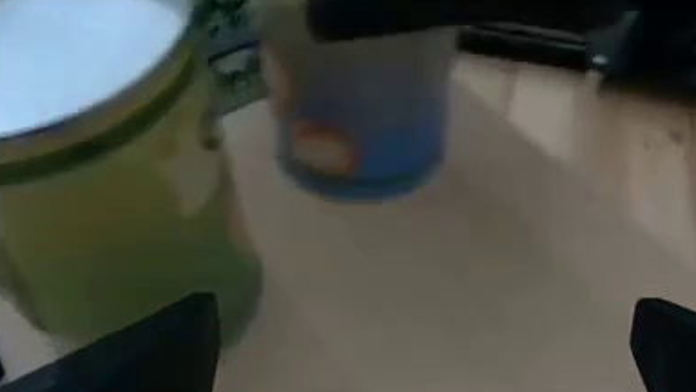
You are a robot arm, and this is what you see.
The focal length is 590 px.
Operator: Could you tell me how far to the left or right the blue can at (354, 95) is from the fingers? [mm] Answer in JSON. Positive means right.
Robot: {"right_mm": -20}
Operator: Is the gripper currently to the right of the green can at (48, 131), so that it must move left? Answer in JSON.
Robot: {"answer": true}
Operator: I'd like to know the vertical offset, gripper frame, from my fingers' line to the green can at (48, 131). [mm] Answer in JSON. Positive means down.
Robot: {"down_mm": -38}
Operator: Still short of the blue can at (354, 95) after the jaws advance 130 millimetres straight ahead? Answer in JSON.
Robot: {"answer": false}
